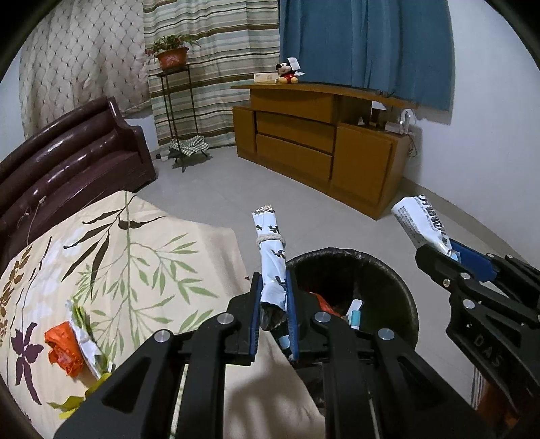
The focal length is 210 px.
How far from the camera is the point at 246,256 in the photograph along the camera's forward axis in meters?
0.971

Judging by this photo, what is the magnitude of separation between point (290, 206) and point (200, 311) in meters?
1.125

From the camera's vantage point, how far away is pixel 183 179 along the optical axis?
5.278ft

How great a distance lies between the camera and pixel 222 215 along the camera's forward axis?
121.4cm

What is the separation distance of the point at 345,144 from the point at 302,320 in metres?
1.108

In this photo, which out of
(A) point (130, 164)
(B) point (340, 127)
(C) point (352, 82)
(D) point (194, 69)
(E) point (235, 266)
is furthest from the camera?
(D) point (194, 69)

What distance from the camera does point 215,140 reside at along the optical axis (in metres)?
1.981

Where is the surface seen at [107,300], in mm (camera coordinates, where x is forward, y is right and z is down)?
(154, -173, 76)

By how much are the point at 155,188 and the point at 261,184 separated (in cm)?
91.9

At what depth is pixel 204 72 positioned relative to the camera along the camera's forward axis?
151.5 cm

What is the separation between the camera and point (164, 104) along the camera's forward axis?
1627 millimetres

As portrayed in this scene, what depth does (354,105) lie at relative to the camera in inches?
38.12

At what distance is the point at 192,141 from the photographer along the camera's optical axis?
5.636 feet

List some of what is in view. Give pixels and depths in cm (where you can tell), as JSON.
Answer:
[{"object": "orange wrapper", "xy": [64, 348]}, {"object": "white-and-blue powder packet", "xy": [422, 223], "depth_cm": 12.5}, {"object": "dark brown sofa", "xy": [68, 159]}, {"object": "white crumpled wrapper", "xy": [84, 338]}, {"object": "plant stand", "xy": [170, 106], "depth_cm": 147.1}, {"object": "floral tablecloth", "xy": [142, 257], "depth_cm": 20.0}]

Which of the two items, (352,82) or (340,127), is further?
(352,82)

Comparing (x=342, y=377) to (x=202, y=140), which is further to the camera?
(x=202, y=140)

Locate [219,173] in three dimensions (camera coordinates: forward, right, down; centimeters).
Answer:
(163.6, -44.1, -44.8)

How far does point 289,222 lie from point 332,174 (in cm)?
40.0
